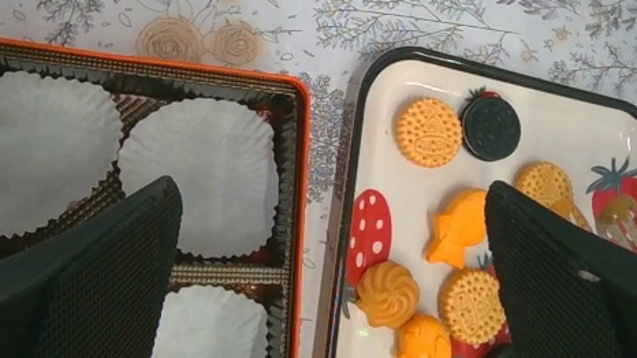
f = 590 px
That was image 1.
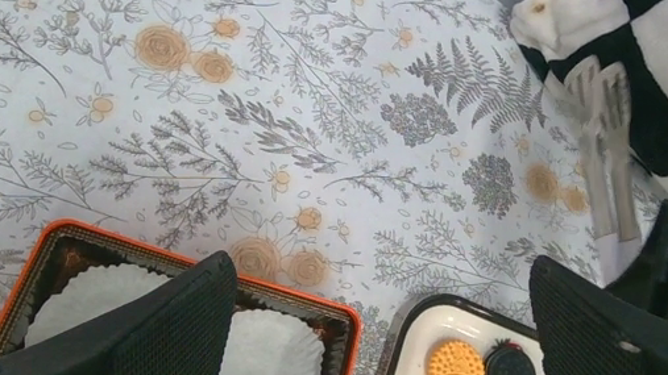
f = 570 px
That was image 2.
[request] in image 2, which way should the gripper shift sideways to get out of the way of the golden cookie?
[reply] Left
